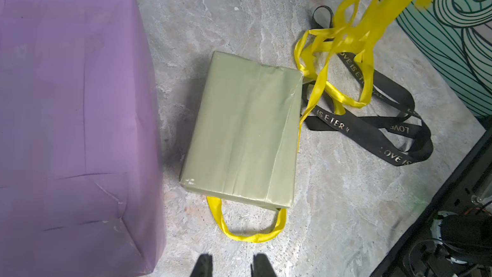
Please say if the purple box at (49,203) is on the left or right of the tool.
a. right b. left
b
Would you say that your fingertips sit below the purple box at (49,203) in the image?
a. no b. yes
b
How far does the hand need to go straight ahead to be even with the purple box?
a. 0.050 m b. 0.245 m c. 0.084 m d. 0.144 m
a
